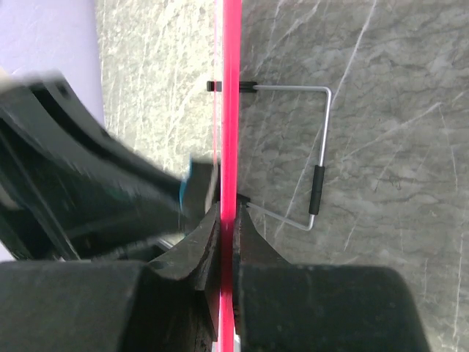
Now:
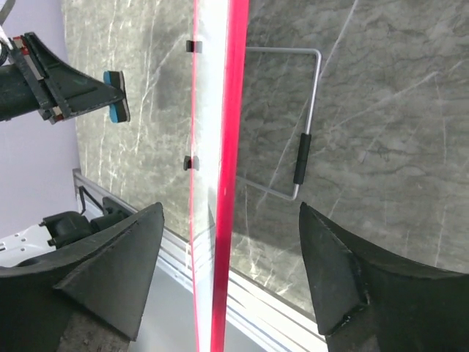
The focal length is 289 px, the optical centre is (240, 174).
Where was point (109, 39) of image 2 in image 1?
[139, 80]
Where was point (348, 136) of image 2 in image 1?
[359, 166]
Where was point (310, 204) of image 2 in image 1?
[326, 233]
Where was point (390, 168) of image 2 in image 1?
[402, 196]
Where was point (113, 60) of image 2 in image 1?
[142, 99]
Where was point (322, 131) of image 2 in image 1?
[334, 161]
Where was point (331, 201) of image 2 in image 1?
[347, 229]
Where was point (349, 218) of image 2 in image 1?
[366, 247]
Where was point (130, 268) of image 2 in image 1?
on the gripper
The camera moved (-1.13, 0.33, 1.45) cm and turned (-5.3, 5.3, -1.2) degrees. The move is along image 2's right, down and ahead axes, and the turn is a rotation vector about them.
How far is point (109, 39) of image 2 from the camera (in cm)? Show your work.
Match in image 1: (139, 80)
Lens distortion: small
Corrected for the turn = (139, 80) rotated by (5.3, -5.3, 1.2) degrees = (106, 42)
Shift in x = 106 - 109 = -3 px, too small to triangulate
Depth by eye ≈ 52.6 cm
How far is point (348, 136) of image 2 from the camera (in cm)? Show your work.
Match in image 1: (359, 166)
Lens distortion: small
Corrected for the turn = (359, 166) rotated by (5.3, -5.3, 1.2) degrees = (330, 142)
Shift in x = 330 - 348 = -18 px
Pixels from centre = 330 - 240 = 90 px
Depth = (focal length × move right - pixels from centre × move ahead) / shift = (289 × (-1.13) - 90 × 1.45) / (-18) = (-326.57 - 130.5) / (-18) = -457.07 / (-18) = 25.4 cm
